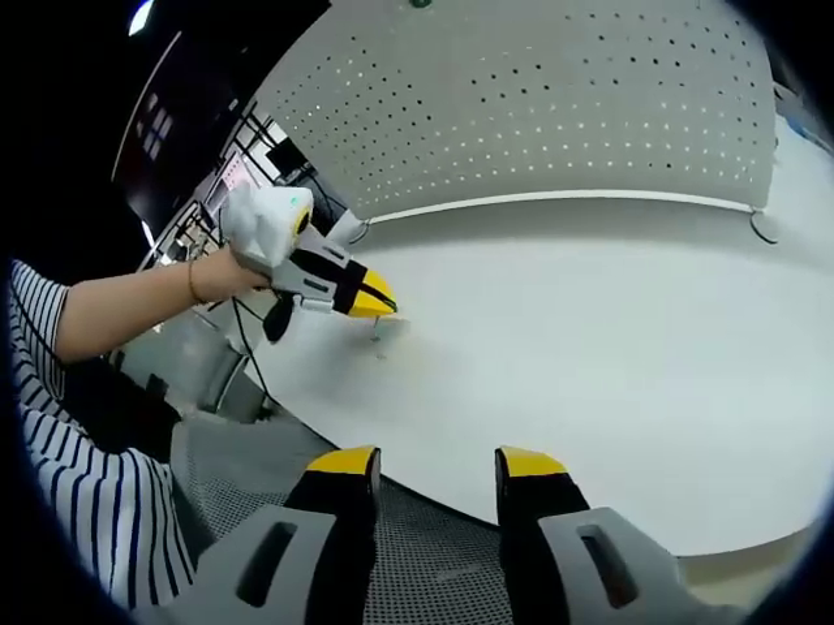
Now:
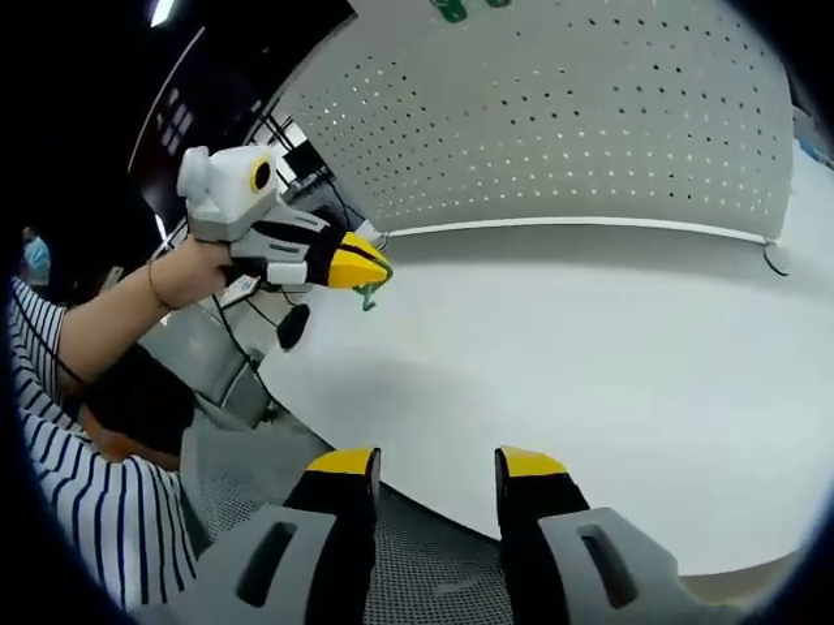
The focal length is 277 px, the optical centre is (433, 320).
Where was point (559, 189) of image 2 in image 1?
[535, 164]
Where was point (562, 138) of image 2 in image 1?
[534, 113]
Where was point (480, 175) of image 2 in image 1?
[454, 155]
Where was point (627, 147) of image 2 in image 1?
[602, 119]
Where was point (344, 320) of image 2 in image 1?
hidden
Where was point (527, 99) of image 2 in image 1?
[496, 78]
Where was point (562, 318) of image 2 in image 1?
[543, 290]
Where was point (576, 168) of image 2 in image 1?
[550, 142]
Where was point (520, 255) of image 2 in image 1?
[499, 232]
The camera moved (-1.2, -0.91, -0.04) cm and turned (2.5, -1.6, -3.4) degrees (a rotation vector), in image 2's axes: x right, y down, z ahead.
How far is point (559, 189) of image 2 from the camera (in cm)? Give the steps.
In image 1: (535, 164)
Lens distortion: too large to triangulate
Depth by eye ≈ 29.6 cm
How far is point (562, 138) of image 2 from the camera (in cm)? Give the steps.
In image 1: (534, 113)
Lens distortion: too large to triangulate
Depth by eye ≈ 23.5 cm
